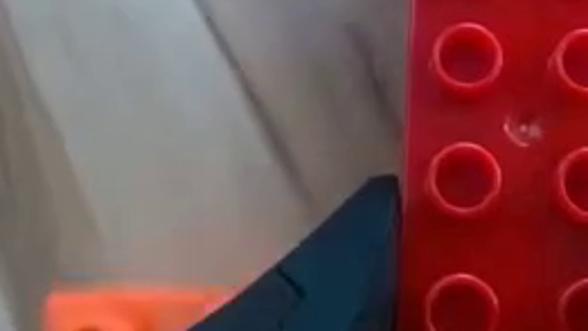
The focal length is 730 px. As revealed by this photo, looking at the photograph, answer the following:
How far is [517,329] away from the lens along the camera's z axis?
8.8cm

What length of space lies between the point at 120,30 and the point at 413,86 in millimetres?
54

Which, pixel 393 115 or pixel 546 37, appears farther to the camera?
pixel 393 115

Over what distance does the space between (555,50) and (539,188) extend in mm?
18

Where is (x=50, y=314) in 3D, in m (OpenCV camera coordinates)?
(-0.029, 0.018, 0.101)

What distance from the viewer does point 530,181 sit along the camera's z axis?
9.0 centimetres

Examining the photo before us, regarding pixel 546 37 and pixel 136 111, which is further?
pixel 136 111

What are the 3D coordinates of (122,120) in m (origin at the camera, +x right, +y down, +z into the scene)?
(-0.026, -0.008, 0.123)

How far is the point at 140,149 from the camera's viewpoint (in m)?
0.122

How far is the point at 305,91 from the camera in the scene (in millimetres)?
120

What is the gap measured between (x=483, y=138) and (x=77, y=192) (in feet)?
0.212

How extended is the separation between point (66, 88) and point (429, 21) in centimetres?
6.1

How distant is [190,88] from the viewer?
122 mm

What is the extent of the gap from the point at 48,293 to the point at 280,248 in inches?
1.37

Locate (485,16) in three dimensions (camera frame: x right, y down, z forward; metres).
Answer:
(0.026, -0.020, 0.096)

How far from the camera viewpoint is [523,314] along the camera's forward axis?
0.088m

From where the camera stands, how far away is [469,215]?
8.9 cm

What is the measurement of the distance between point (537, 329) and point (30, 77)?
0.290 feet

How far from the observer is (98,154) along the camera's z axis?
123 mm

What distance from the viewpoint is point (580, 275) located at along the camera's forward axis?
0.087 meters
